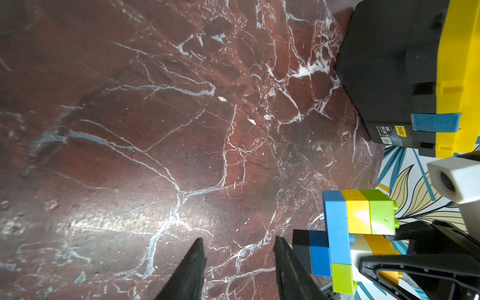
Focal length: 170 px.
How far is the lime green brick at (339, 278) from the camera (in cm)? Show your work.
Physical size ≈ 1.9 cm
Edges: (332, 279), (352, 278)
Size in pixels = √((352 - 332)² + (279 - 278)²) = 20 px
Depth = focal length × physical size / size in pixels = 170 × 1.9 / 20 = 16.1 cm
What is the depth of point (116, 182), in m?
0.138
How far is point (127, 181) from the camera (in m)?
0.142
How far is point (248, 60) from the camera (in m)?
0.199
